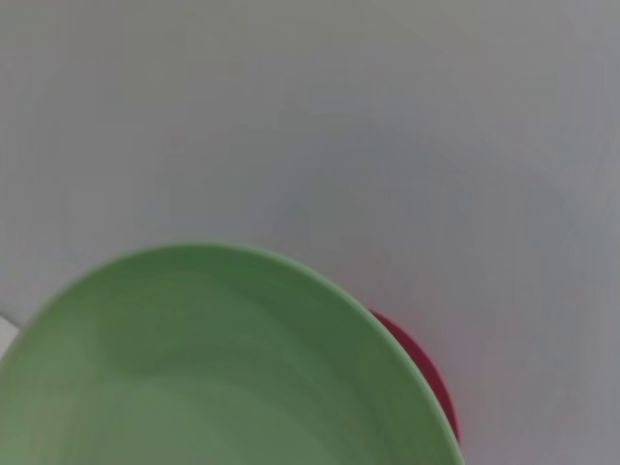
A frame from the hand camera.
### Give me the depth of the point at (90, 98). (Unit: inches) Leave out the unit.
14.1

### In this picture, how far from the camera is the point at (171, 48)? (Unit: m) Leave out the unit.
0.356

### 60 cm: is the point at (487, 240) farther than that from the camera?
No.

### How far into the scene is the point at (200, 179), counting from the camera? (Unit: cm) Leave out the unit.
37.5

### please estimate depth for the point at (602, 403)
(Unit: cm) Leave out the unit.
36.4

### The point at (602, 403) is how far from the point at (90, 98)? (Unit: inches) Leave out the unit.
14.3

